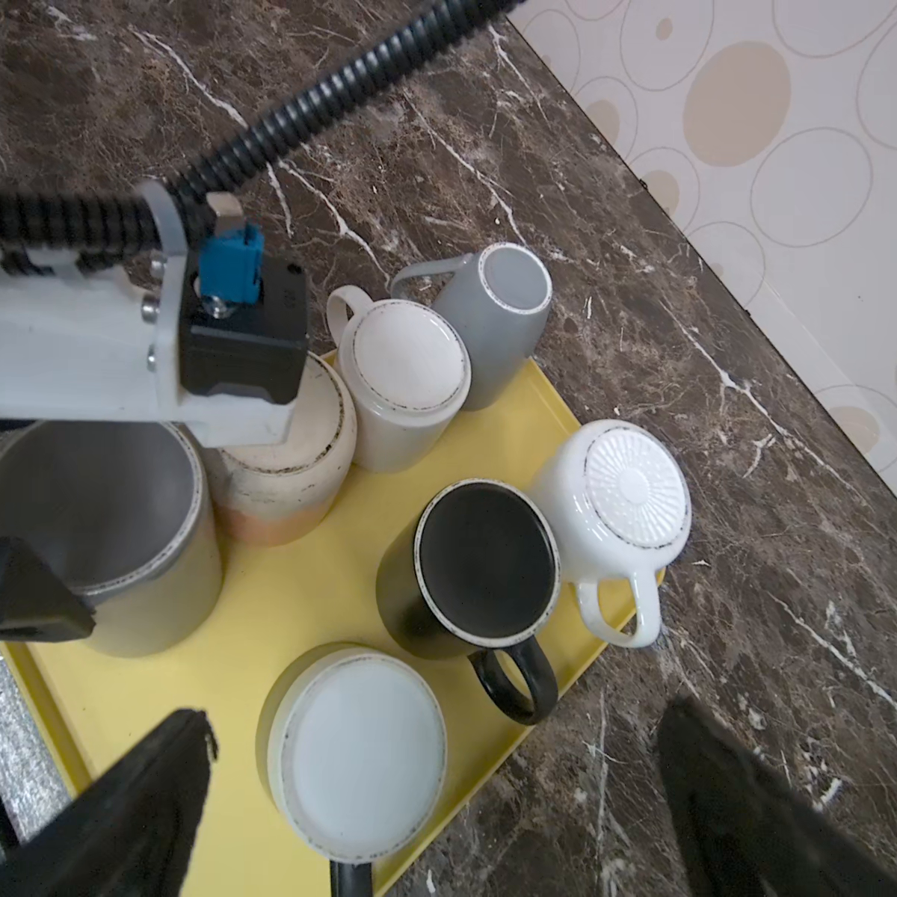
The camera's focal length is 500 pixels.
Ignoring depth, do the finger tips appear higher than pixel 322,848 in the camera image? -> Yes
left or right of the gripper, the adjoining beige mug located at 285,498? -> Left
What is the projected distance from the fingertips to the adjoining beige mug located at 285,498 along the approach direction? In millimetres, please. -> Around 144 millimetres
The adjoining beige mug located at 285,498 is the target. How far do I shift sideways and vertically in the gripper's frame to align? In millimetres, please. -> 69 millimetres left, 44 millimetres down
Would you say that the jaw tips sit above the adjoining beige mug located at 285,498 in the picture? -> No
